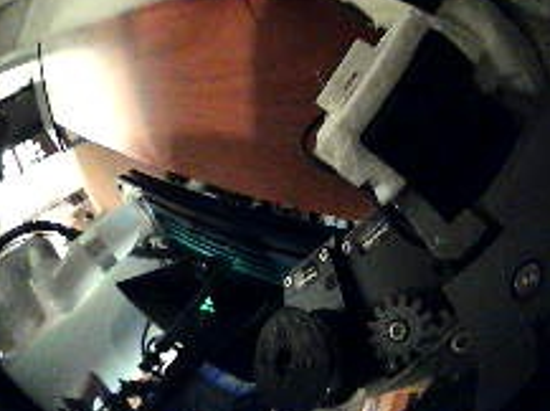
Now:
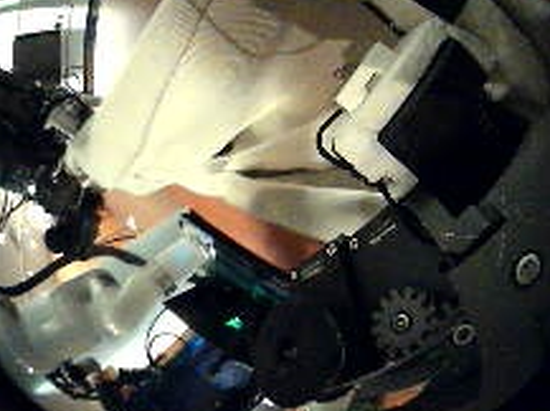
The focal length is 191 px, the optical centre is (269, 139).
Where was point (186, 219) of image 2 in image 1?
[125, 181]
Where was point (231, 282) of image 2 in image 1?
[185, 248]
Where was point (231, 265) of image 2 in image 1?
[168, 219]
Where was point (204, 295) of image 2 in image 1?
[170, 275]
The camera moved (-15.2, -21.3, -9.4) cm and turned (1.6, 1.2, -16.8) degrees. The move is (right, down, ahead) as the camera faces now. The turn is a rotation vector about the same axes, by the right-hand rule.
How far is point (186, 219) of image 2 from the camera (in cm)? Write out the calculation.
Match in image 1: (125, 181)
Lens distortion: too large to triangulate
Depth by eye: about 46.2 cm
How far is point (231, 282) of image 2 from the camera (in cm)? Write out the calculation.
Match in image 1: (185, 248)
Lens distortion: too large to triangulate
Depth by eye: about 45.2 cm
